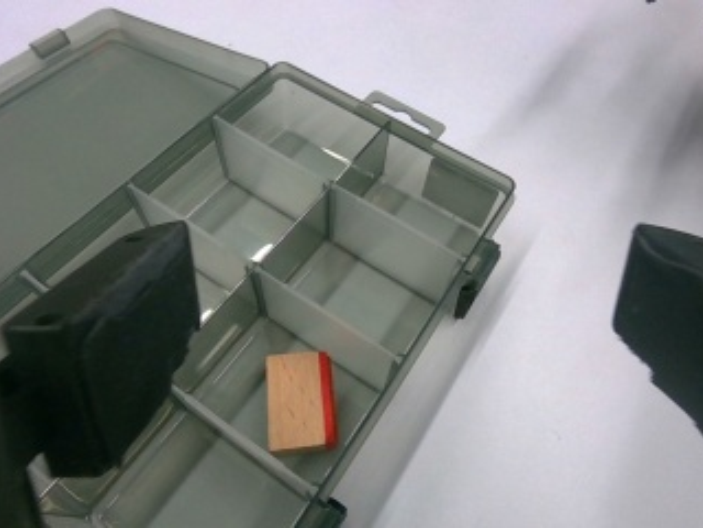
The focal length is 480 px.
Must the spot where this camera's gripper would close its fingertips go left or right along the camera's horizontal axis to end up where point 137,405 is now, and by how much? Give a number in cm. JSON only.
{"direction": "left", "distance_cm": 4.8}

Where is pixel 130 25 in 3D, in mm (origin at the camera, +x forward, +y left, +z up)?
(290, 132, 143)

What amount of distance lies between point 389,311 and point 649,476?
123 millimetres

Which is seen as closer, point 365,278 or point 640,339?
point 640,339

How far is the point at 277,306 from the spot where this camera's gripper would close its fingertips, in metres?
0.09

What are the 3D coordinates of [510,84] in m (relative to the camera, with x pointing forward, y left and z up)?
(0.302, -0.103, 0.115)

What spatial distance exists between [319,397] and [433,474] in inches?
2.09

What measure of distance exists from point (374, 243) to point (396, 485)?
3.85 inches

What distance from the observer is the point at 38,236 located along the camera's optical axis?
22.0cm

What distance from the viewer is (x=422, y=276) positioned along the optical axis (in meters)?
0.20

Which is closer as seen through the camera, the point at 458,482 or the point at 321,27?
the point at 458,482

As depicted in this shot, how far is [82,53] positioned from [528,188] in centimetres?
27.0

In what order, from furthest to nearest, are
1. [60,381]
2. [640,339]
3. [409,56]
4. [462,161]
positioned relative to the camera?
[409,56] > [462,161] > [640,339] > [60,381]

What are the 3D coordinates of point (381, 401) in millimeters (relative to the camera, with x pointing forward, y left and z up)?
(153, -10, -44)

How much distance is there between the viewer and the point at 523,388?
0.20 m

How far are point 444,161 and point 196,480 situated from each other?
0.17 meters

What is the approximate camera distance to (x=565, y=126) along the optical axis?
0.28m

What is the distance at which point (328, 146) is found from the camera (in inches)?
10.21

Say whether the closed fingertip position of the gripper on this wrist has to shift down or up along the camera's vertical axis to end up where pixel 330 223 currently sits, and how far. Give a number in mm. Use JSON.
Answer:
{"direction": "up", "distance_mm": 20}

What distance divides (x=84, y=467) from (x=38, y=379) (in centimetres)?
1.4

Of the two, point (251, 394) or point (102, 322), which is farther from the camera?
point (251, 394)

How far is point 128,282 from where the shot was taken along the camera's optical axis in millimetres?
74

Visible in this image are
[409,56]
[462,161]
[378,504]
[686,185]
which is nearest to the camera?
[378,504]

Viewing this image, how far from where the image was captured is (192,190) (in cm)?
24.1

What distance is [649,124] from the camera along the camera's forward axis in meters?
0.29

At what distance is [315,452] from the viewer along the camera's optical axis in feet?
0.60

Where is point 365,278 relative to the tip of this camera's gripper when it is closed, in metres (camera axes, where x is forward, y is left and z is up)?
(0.111, 0.008, -0.005)
